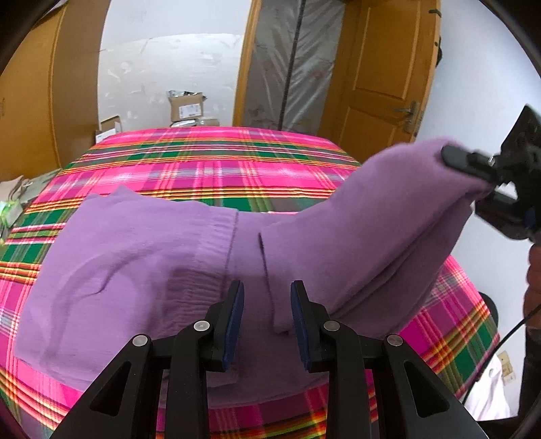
1. Need depth of the point at <230, 151> from the camera. I need it in centimeters. Round it.
42 cm
2. distance camera the purple sweater located at <142, 269>
I need it in centimeters. Round it.
13 cm
3. Let me know the depth of the point at <214, 165>. I need it in centimeters. Round it.
35 cm
4. What's the depth to the point at <192, 257>? I need it in centimeters. Round it.
15 cm
5. Is the point at <236, 410> further back in the scene than the point at <409, 385>? (yes/no)
yes
6. The point at <423, 325> is how far from the camera? I need it in centimeters. Round it.
16 cm
7. What's the distance to the point at <110, 202> from the camera position? I need it in centimeters. Round it.
18 cm
